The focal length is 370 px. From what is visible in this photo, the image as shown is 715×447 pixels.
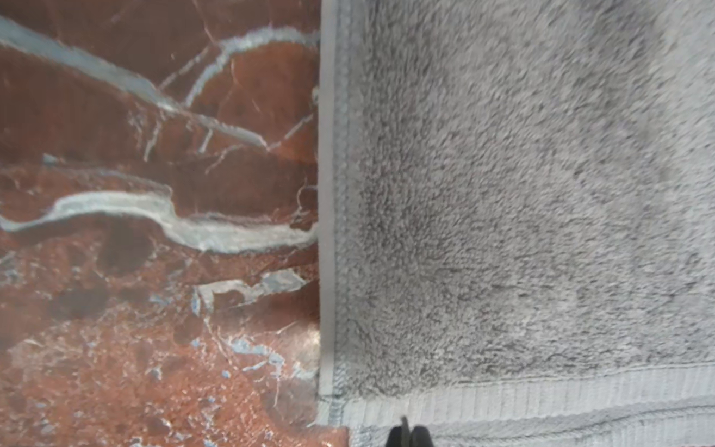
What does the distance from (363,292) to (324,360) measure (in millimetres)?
26

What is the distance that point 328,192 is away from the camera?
4.69 inches

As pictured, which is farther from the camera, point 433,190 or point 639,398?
point 639,398

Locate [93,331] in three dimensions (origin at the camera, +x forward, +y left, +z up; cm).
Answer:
(13.1, 8.4, -3.3)

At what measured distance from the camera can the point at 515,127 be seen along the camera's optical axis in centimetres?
10.8

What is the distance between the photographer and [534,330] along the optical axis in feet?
0.399

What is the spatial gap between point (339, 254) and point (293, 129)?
0.039m

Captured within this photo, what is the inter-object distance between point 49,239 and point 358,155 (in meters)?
0.095

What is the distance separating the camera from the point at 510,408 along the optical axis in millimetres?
133

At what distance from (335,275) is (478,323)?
52 mm

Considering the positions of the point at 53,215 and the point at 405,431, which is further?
the point at 53,215

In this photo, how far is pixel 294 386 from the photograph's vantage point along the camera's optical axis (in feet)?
0.452

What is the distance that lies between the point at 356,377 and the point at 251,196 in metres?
0.068

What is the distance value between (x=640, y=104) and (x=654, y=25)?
2.1 centimetres

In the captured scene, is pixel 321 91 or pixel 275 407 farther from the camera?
pixel 275 407

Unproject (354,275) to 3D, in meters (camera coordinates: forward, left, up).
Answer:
(0.123, 0.000, -0.016)

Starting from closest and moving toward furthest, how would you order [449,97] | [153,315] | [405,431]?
[405,431] → [449,97] → [153,315]

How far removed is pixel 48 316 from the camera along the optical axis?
0.424 feet

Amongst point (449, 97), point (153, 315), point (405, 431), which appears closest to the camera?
point (405, 431)

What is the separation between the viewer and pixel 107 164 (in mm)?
120

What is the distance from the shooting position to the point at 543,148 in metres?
0.108

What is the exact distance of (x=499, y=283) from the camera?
11.9 cm

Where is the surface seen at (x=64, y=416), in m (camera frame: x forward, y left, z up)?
(0.137, 0.097, -0.061)
